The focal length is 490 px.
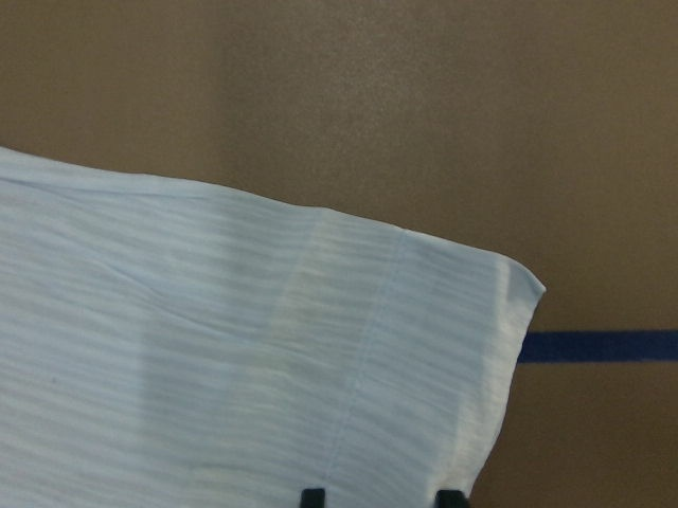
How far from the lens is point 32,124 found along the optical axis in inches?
6.79

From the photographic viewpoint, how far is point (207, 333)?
16.0cm

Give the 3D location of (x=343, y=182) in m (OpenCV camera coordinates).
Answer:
(0.001, -0.024, 0.166)

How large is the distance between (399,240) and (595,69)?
91 millimetres

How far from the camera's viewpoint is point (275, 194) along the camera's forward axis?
166mm

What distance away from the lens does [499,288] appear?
0.516ft

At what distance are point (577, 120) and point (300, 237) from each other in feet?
0.336

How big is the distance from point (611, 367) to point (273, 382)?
0.107 meters

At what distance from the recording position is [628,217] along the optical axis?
16.1 cm

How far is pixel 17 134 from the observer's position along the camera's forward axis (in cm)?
17.2

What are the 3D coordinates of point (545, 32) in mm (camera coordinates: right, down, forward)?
(72, -77, 171)

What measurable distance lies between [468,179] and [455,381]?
0.066m

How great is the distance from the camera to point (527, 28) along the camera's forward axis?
17.1 centimetres

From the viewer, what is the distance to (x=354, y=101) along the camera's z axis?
0.170 m

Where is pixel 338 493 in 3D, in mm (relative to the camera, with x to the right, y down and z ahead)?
(-1, 75, 152)

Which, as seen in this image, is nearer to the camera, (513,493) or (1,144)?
(513,493)

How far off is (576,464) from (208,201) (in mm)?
145

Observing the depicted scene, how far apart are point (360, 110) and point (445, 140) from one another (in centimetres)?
3.1

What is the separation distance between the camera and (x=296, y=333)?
15.9 cm

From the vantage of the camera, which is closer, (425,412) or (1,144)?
(425,412)
